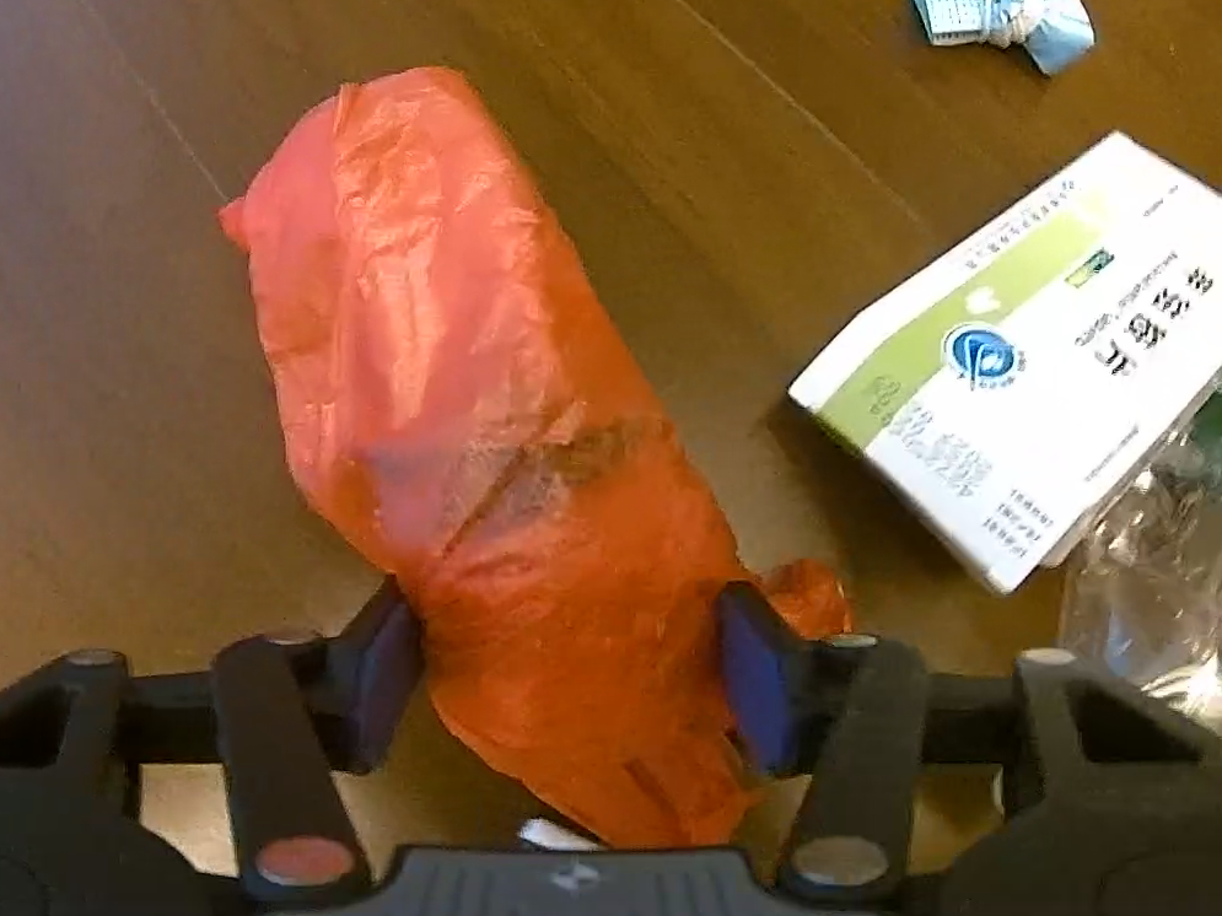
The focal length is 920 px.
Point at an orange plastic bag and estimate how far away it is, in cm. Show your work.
Pixel: (472, 419)
Opposite edges: (367, 557), (653, 397)
Span in the image = √((653 - 367)² + (557 - 397)²) = 328 px
True span ≈ 4.8 cm
Distance from the camera = focal length · true span / span in the image = 920 · 4.8 / 328 = 13.5 cm
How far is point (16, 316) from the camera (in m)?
0.20
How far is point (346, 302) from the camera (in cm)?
13.0
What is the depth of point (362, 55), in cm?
23.8
